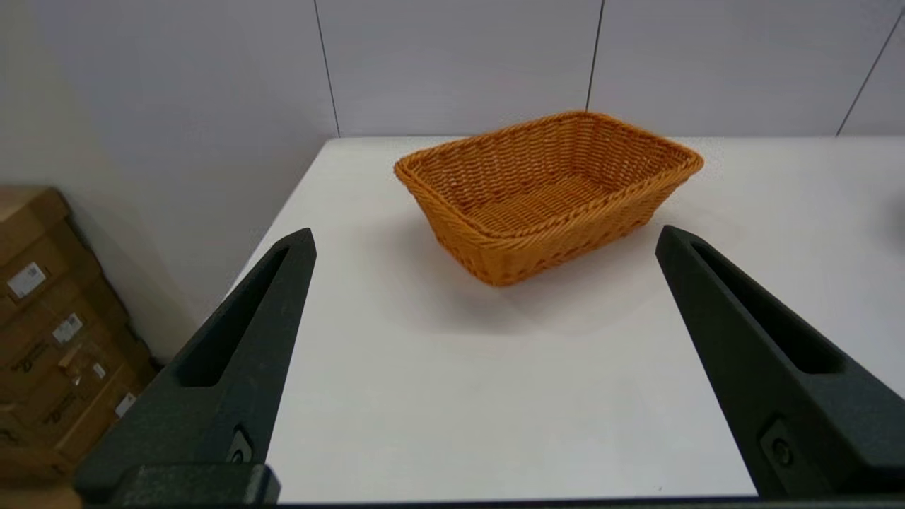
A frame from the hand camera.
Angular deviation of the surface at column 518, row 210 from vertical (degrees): 90 degrees
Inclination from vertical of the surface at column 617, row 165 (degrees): 13 degrees
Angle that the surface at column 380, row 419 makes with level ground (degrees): 0 degrees
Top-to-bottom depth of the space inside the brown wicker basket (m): 0.081 m
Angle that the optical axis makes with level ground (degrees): 39 degrees
